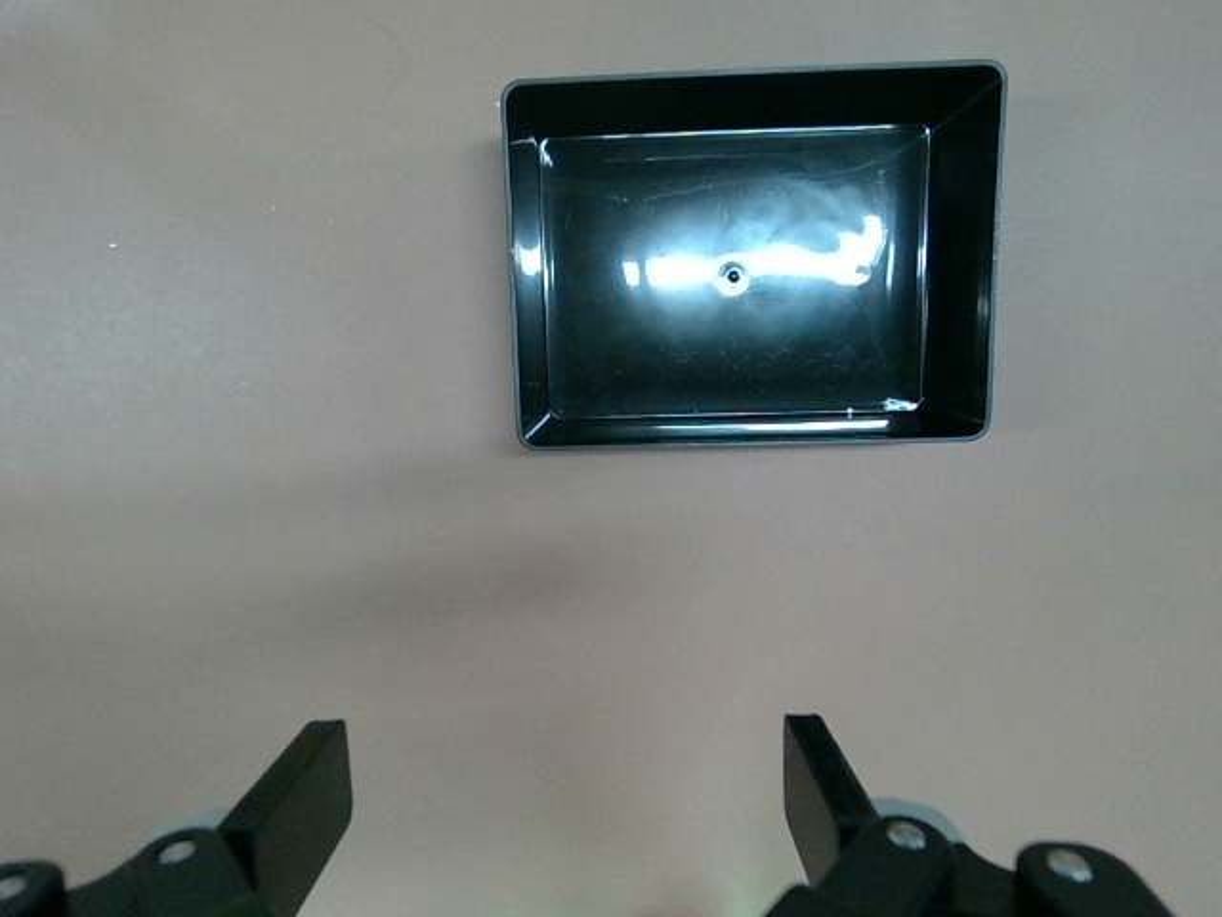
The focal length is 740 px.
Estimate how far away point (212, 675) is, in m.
0.652
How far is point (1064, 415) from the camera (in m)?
0.584
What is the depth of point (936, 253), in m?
0.561
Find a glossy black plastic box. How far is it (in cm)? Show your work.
Position in the image: (965, 251)
Edges: (753, 74), (762, 442)
Apparent span = √((762 - 753)² + (442 - 74)²) = 368 px
True span ≈ 25.6 cm
Distance from the camera = focal length · true span / apparent span = 740 · 25.6 / 368 = 51.5 cm
